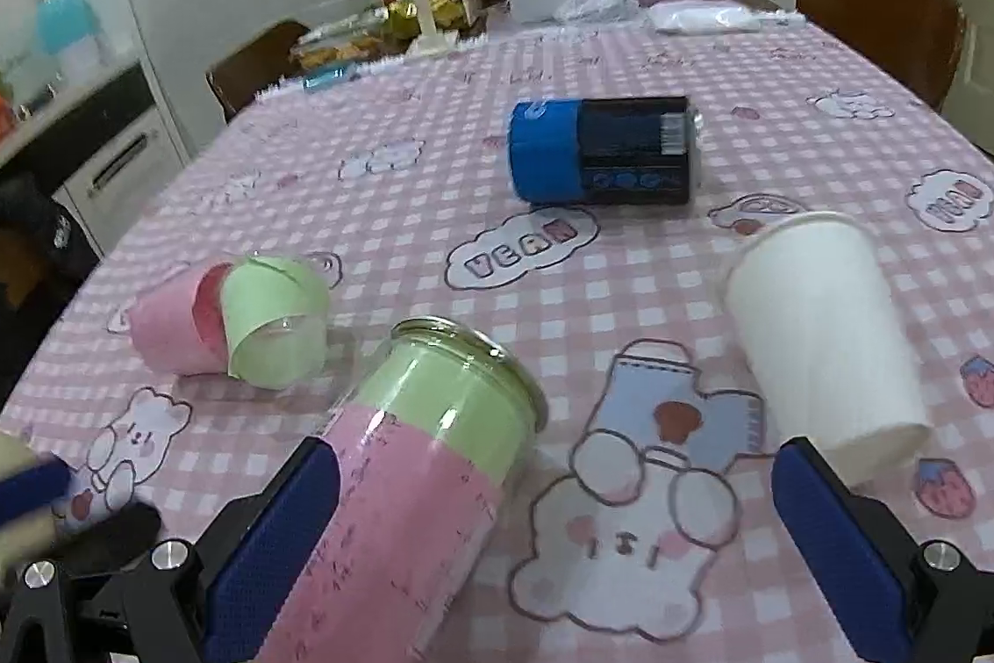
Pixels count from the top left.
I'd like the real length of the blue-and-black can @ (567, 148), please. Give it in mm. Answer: Best guess, 108 mm.
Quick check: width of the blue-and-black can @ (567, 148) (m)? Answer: Looks like 0.061 m.
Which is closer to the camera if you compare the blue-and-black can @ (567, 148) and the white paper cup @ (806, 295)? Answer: That's the white paper cup.
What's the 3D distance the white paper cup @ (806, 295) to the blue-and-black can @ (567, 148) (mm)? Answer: approx 174 mm
